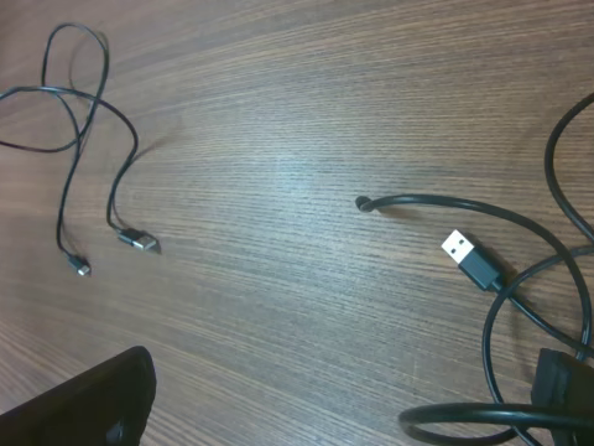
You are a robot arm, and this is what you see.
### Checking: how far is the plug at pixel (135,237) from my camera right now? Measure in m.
0.324 m

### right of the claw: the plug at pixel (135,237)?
no

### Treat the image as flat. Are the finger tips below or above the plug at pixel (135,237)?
below

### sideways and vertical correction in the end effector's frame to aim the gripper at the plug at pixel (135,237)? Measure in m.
left by 0.176 m / down by 0.075 m

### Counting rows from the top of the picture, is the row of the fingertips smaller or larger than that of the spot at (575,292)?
larger

